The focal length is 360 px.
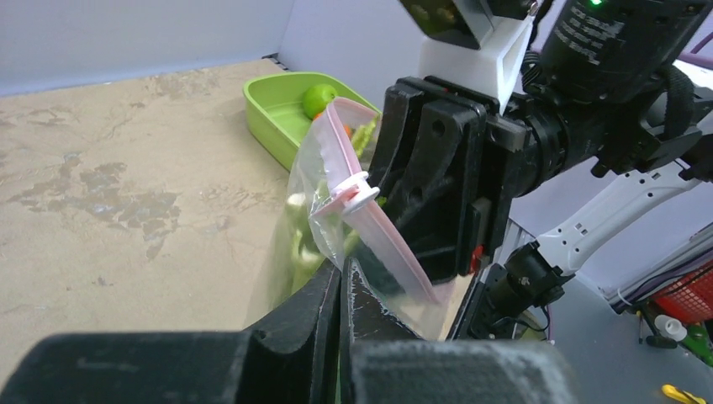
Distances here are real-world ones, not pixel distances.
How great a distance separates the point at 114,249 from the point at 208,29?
0.53 metres

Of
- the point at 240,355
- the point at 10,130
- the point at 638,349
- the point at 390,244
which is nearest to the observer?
the point at 240,355

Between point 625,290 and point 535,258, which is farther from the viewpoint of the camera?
point 625,290

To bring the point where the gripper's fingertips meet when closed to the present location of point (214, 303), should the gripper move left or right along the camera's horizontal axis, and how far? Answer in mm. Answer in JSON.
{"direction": "left", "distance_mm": 168}

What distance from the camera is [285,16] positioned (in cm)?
92.2

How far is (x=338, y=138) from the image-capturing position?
16.9cm

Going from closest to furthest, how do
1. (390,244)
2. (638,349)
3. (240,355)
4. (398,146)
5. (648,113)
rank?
(240,355), (390,244), (398,146), (648,113), (638,349)

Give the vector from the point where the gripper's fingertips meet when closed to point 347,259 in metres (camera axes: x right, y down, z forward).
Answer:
(0.002, -0.003, -0.012)

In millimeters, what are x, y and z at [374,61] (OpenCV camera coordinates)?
(32, -343, 872)

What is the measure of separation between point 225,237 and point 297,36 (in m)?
0.66

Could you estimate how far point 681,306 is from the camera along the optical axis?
0.81 metres

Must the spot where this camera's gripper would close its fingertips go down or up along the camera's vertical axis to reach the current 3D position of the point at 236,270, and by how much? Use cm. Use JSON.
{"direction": "down", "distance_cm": 6.4}

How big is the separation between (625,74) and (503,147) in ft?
0.25

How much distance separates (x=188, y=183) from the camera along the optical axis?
0.54 m

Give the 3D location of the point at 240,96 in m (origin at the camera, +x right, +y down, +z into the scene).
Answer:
(-0.254, -0.224, 0.756)

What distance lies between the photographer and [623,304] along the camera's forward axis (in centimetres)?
78.4

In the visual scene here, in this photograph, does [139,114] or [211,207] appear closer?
[211,207]

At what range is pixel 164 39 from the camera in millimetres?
681

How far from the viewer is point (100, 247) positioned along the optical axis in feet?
1.38

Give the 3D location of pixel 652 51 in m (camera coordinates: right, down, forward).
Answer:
(0.136, -0.071, 0.168)

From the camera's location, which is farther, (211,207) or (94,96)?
(94,96)

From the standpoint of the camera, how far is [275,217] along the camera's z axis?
0.57 metres

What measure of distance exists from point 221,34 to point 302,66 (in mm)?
241

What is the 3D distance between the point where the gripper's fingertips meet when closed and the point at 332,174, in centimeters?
3.9

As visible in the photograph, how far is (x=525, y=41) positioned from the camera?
161 millimetres

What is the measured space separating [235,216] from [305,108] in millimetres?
341

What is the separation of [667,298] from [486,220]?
89.9 cm
